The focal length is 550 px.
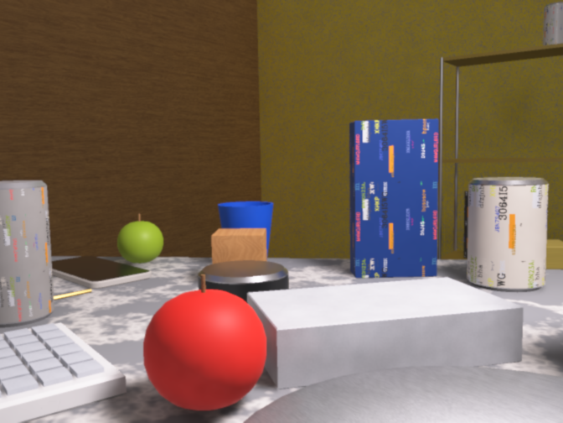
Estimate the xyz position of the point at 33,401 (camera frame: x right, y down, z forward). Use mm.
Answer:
(-134, 103, 293)

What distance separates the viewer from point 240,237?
0.59 meters

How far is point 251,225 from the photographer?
26.21 inches

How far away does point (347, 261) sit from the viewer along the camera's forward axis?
2.368 feet

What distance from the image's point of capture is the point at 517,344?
14.67 inches

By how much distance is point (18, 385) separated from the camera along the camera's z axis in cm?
30.0

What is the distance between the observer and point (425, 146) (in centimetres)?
61.1

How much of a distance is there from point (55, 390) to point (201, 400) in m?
0.09

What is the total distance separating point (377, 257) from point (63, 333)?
354 mm

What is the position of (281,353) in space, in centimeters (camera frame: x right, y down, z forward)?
(0.0, 8.5, 33.1)

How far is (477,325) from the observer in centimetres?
36.3

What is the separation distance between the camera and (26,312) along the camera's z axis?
0.46m

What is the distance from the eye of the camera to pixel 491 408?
0.956 feet

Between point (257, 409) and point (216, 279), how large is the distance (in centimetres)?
18.7

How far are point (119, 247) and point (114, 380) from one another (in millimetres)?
410

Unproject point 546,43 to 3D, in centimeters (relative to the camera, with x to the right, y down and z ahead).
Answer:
(76.5, -48.5, 163.5)
